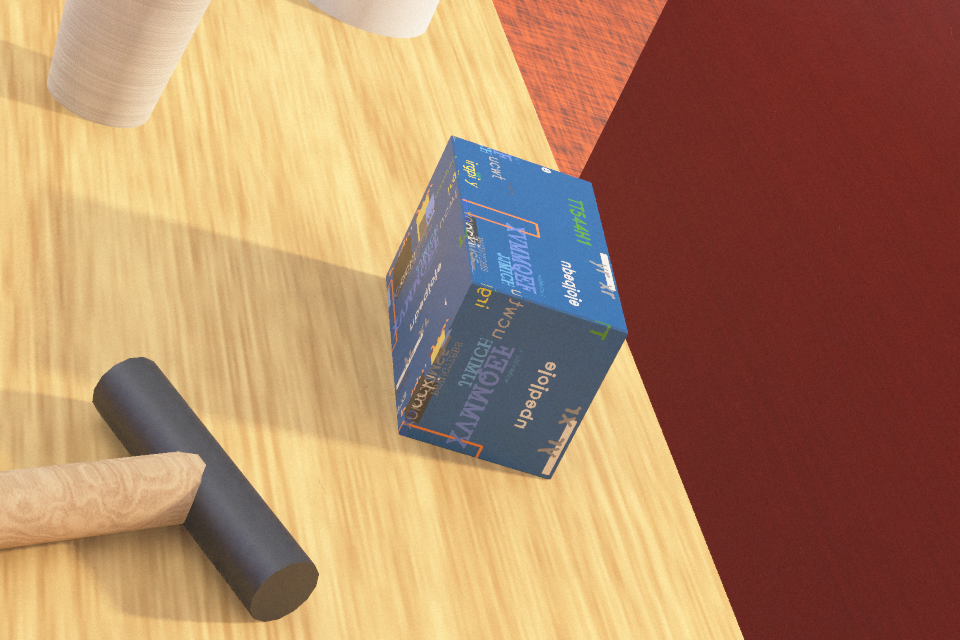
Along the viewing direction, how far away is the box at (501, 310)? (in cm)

86.1 cm

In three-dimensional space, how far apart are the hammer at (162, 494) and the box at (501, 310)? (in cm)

16.5 cm

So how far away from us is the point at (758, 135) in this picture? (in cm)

175.1 cm

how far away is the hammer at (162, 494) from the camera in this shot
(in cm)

76.0 cm

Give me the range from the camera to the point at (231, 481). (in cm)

77.2 cm

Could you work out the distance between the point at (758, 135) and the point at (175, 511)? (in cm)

105.5 cm

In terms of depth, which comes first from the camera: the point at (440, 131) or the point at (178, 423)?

the point at (178, 423)

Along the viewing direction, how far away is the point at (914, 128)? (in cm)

154.0 cm

